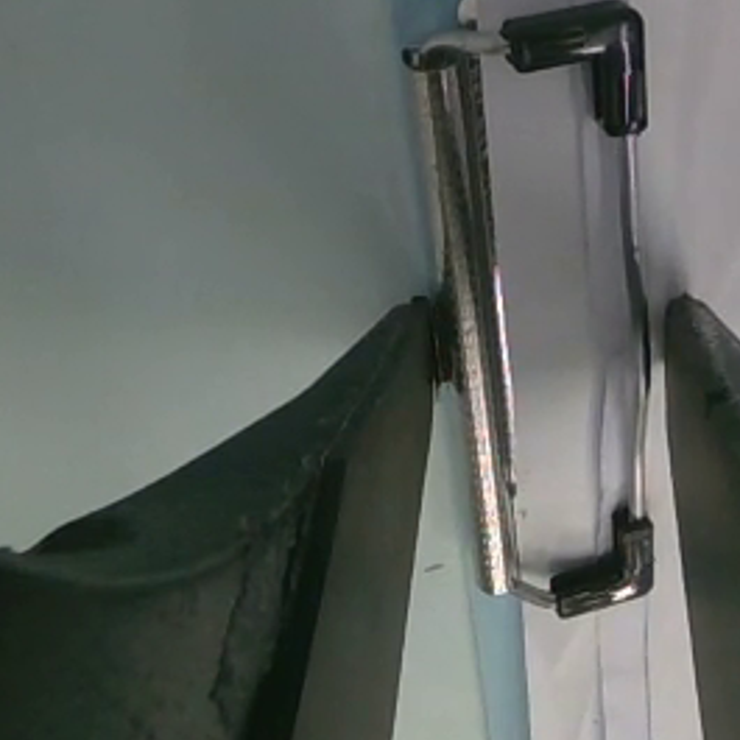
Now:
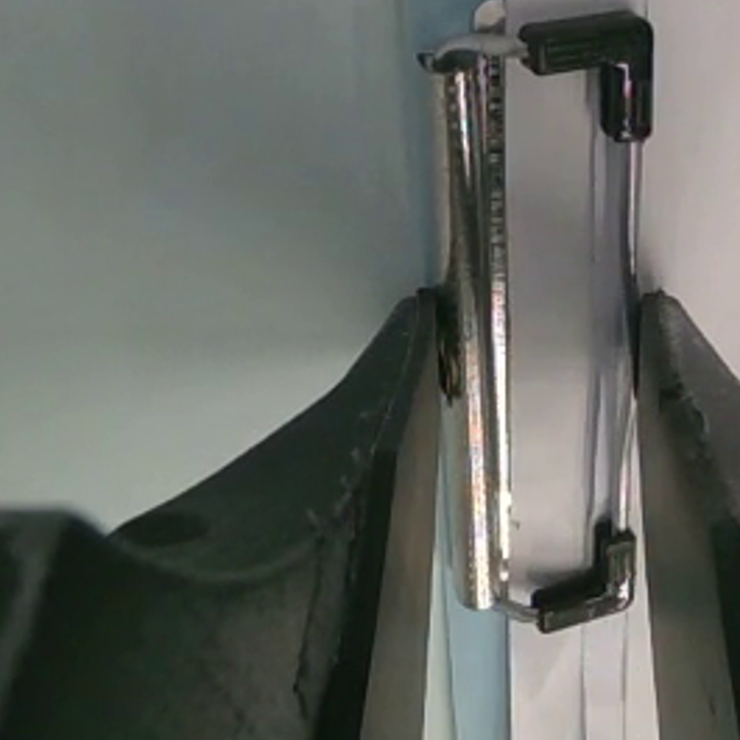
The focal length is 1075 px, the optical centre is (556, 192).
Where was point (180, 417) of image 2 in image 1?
[273, 363]
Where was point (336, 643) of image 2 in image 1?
on the gripper
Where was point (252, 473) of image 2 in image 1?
on the gripper
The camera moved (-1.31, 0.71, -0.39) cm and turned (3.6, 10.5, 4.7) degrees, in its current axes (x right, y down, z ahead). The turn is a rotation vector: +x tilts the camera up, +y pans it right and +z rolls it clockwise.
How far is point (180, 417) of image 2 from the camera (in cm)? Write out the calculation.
In image 1: (273, 363)
Lens distortion: small
Without the rotation = (273, 363) rotated by (-3.6, -10.5, -4.7) degrees = (63, 481)
Parallax in x = 63 - 180 = -117 px
Pixels from centre = 63 - 556 = -493 px
Depth = (focal length * move right - pixels from centre * move ahead) / parallax = (1075 * (-1.31) - (-493) * (-0.39)) / (-117) = (-1408.25 - 192.27) / (-117) = -1600.52 / (-117) = 13.7 cm
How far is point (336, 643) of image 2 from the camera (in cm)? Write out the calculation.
In image 1: it moves with the camera, so can't triangulate
Estimated depth: about 6.4 cm
